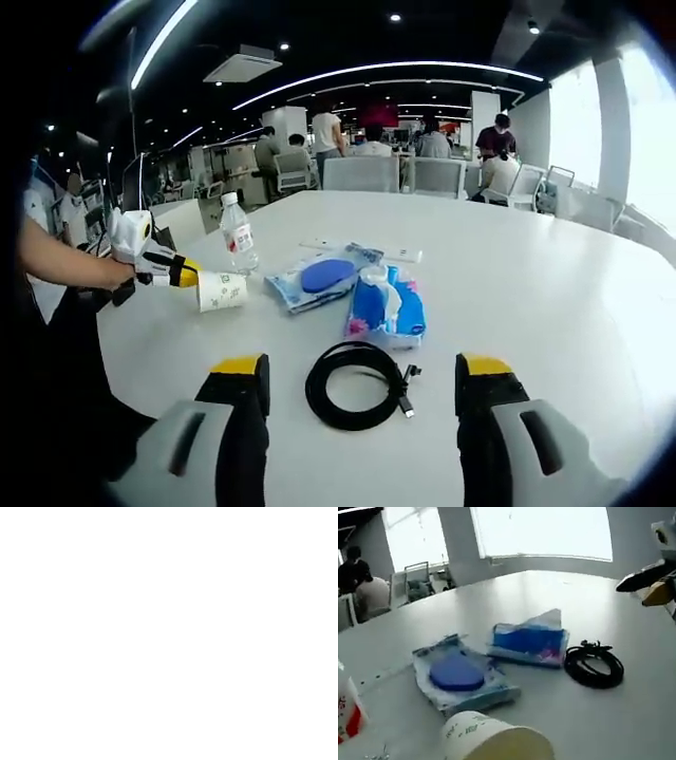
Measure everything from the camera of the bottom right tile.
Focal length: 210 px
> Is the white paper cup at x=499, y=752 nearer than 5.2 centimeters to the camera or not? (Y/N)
N
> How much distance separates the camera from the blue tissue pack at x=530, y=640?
Roughly 33.9 centimeters
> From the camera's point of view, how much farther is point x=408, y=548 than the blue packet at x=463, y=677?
Roughly 296.4 centimeters
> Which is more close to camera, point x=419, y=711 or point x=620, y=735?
Point x=620, y=735
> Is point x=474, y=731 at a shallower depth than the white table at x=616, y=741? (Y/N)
Y
